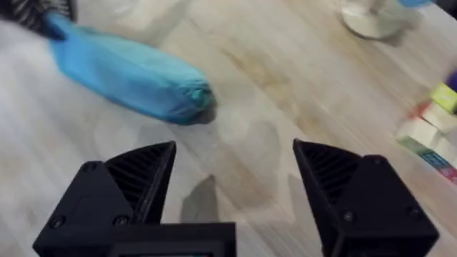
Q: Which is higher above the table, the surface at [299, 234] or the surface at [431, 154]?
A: surface at [431, 154]
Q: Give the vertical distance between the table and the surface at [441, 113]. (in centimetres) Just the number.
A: 3.0
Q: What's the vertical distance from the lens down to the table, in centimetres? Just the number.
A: 35.1
